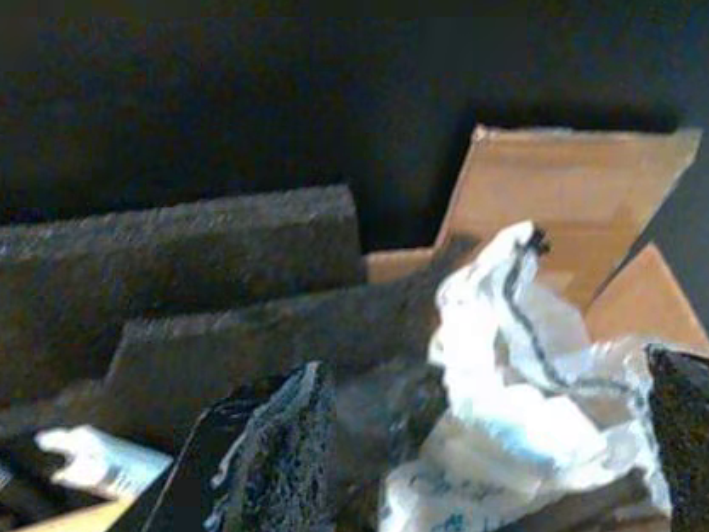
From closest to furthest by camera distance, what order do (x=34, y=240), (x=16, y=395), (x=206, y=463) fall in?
(x=206, y=463) < (x=34, y=240) < (x=16, y=395)

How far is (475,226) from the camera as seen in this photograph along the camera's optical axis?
1.330 ft

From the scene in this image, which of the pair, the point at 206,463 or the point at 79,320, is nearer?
the point at 206,463

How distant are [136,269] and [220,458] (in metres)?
0.295

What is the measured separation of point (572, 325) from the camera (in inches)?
15.53

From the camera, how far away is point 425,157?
1.218 feet

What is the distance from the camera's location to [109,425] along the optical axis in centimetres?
37.3

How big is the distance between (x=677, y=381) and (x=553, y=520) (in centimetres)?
32.5

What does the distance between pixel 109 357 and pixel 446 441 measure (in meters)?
0.202

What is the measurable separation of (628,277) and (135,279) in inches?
12.78

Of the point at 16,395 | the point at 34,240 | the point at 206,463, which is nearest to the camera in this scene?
the point at 206,463

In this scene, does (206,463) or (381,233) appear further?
(381,233)

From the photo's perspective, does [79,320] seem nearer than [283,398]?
No

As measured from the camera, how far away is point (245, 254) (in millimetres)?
364

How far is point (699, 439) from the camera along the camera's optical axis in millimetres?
85

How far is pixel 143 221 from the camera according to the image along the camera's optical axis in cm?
34.7

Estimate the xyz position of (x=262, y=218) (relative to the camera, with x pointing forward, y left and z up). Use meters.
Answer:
(0.354, 0.046, 0.023)

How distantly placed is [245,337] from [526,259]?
0.516 feet

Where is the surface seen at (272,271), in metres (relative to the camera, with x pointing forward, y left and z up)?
(0.378, 0.044, -0.004)

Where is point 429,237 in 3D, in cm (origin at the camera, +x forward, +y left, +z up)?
(42.8, -4.6, 1.7)

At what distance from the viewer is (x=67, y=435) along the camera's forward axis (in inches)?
12.37

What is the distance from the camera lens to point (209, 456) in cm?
7.5

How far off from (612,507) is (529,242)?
6.03 inches
